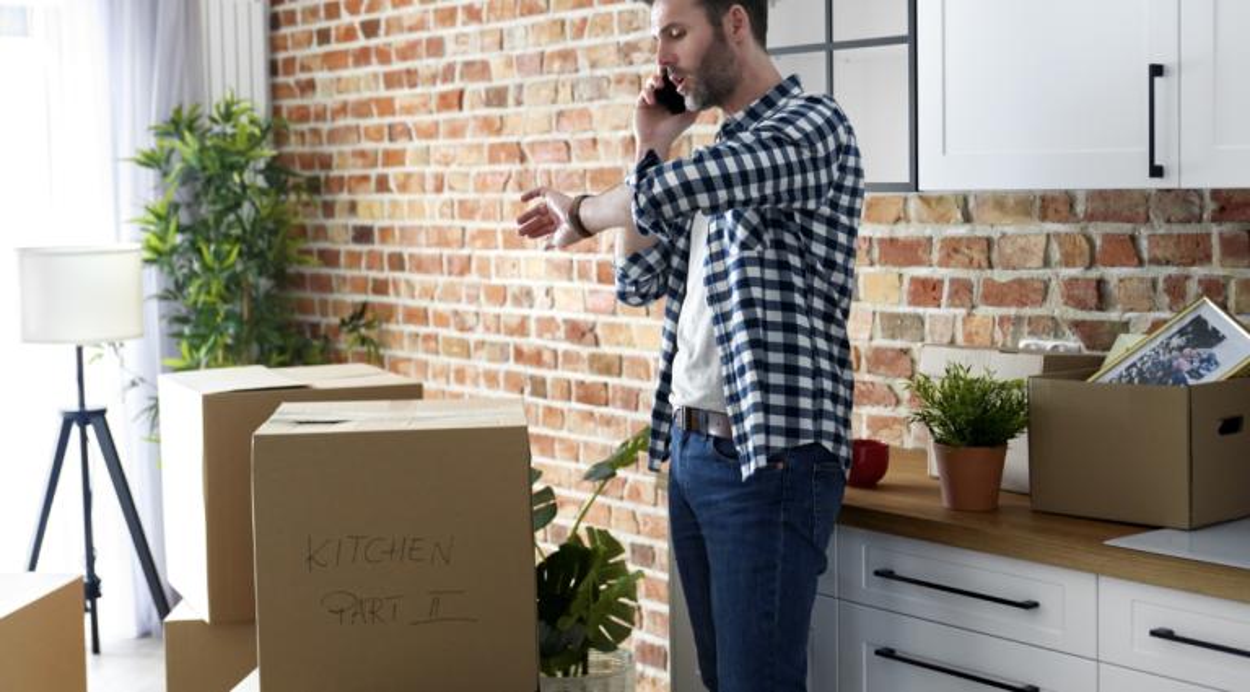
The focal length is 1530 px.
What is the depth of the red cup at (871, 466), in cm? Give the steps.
Opposite edges: (868, 438), (868, 488)
Real size ~ 8.8 cm
Size in the image = 488 - 438 = 50 px
Distance from the camera = focal length * real size / size in the image = 1530 * 8.8 / 50 = 269.3 cm
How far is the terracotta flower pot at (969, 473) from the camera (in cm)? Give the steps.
Opposite edges: (932, 448), (1007, 448)
Real size ~ 12.2 cm
Size in the image = 1007 - 932 = 75 px
Distance from the camera = focal length * real size / size in the image = 1530 * 12.2 / 75 = 248.9 cm
